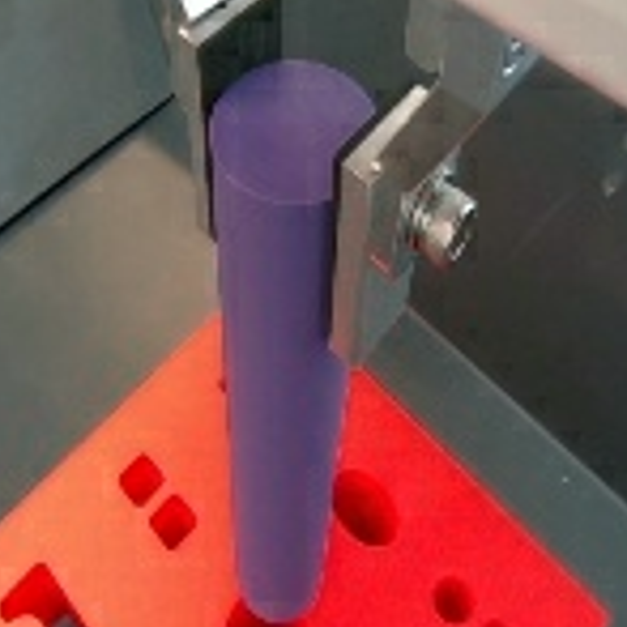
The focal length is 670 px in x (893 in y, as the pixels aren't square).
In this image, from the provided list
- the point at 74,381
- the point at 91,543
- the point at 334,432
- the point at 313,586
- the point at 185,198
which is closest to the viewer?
the point at 334,432

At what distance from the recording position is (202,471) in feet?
1.061

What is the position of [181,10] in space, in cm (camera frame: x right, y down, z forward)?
(-2.5, -4.3, 12.9)

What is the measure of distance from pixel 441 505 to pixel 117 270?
24.1 cm

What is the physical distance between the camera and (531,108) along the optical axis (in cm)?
34.8

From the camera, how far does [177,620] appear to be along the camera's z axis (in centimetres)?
28.6

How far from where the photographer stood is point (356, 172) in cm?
11.6

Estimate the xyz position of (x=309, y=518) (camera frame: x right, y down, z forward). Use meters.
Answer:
(-0.001, 0.044, 0.188)

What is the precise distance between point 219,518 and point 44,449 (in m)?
0.125

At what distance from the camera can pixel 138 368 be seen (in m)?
0.402

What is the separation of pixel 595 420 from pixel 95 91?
37.5 centimetres

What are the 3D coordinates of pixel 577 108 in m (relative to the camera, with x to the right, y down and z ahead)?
(0.124, -0.072, 0.332)

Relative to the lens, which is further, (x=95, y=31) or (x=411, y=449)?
(x=95, y=31)

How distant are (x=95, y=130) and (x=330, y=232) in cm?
40.6

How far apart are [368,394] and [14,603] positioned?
0.191m

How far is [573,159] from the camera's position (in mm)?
341

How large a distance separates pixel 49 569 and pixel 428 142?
25.0cm

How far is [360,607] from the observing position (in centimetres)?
29.5

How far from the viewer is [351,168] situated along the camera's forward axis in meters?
0.117

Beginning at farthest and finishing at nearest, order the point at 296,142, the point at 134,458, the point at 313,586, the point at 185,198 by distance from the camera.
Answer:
the point at 185,198 > the point at 134,458 > the point at 313,586 > the point at 296,142

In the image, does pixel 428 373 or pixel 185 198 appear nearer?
pixel 428 373

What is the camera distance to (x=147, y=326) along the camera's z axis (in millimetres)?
418

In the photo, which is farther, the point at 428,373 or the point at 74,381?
the point at 428,373
